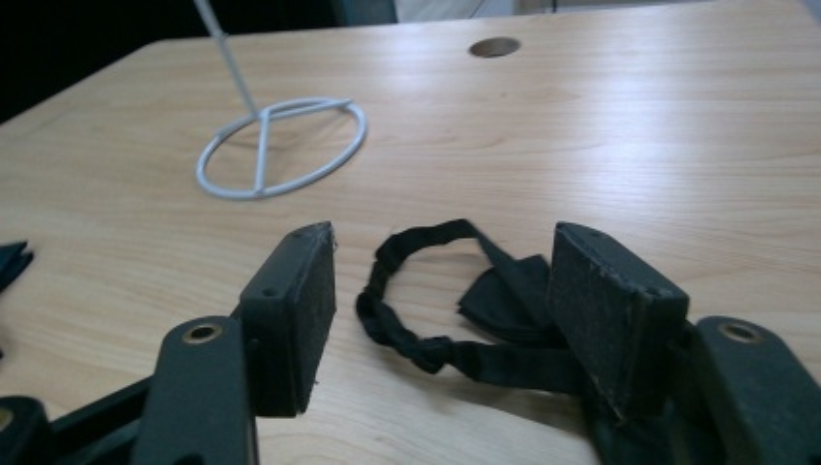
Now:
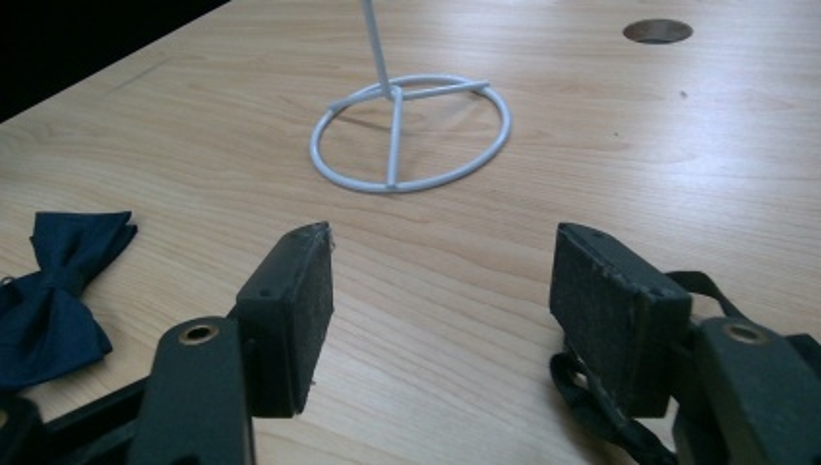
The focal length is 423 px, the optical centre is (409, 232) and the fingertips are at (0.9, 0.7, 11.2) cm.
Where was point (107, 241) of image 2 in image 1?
[0, 267]
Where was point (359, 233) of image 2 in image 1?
[231, 232]
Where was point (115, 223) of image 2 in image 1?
[9, 252]
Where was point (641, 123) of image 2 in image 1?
[468, 119]
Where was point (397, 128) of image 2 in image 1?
[264, 143]
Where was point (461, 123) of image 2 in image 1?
[326, 135]
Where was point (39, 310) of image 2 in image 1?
out of view
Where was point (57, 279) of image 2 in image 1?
out of view
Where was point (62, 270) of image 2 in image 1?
out of view
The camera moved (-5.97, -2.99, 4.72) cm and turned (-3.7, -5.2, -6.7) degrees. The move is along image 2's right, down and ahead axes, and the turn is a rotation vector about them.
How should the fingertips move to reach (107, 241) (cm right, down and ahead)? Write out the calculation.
In image 1: (0, 267)
Lens distortion: small
Corrected for the turn = (0, 267) rotated by (3.7, 5.2, 6.7) degrees = (69, 196)
Parallax in y = 196 - 241 = -45 px
Pixels from centre = 196 - 232 = -36 px
Depth = (focal length * move down - pixels from centre * move ahead) / parallax = (423 * (-2.99) - (-36) * 4.72) / (-45) = (-1264.77 - (-169.92)) / (-45) = -1094.85 / (-45) = 24.3 cm
Right of the camera ≈ -17.6 cm
Down from the camera ≈ 0.5 cm
From the fingertips = (right, down, depth) - fingertips = (-17.6, 0.5, 24.3) - (0.9, 0.7, 11.2) = (-18.5, -0.2, 13.1) cm
Would the fingertips close on that exact spot? no
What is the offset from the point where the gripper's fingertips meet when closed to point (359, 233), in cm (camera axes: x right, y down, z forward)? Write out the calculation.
In image 1: (231, 232)
Lens distortion: small
Corrected for the turn = (231, 232) rotated by (3.7, 5.2, 6.7) degrees = (277, 187)
Parallax in x = 277 - 359 = -82 px
Pixels from centre = 277 - 409 = -132 px
Depth = (focal length * move right - pixels from centre * move ahead) / parallax = (423 * (-5.97) - (-132) * 4.72) / (-82) = (-2525.31 - (-623.04)) / (-82) = -1902.27 / (-82) = 23.2 cm
Right of the camera = (x - centre x) * depth / focal length = (359 - 409) * 23.2 / 423 = -2.7 cm
Down from the camera = (y - centre y) * depth / focal length = (233 - 232) * 23.2 / 423 = 0.1 cm
From the fingertips = (right, down, depth) - fingertips = (-2.7, 0.1, 23.2) - (0.9, 0.7, 11.2) = (-3.6, -0.6, 12.0) cm
Would the fingertips close on that exact spot? no
